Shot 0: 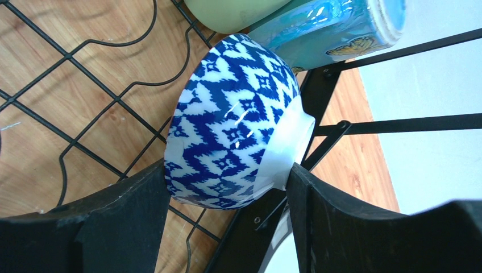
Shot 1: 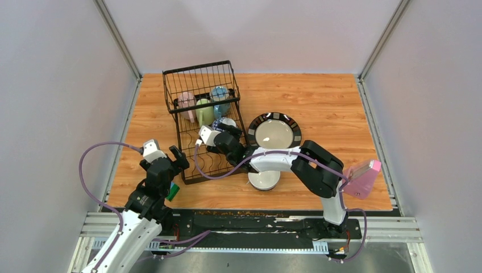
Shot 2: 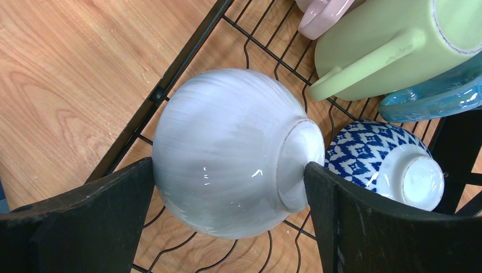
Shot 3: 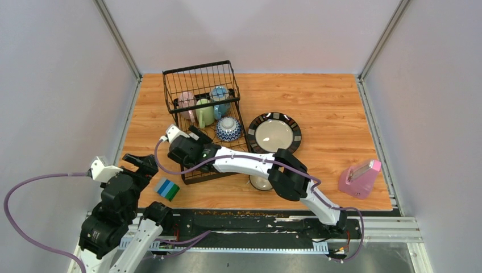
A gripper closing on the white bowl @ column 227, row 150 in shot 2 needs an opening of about 88 mm.
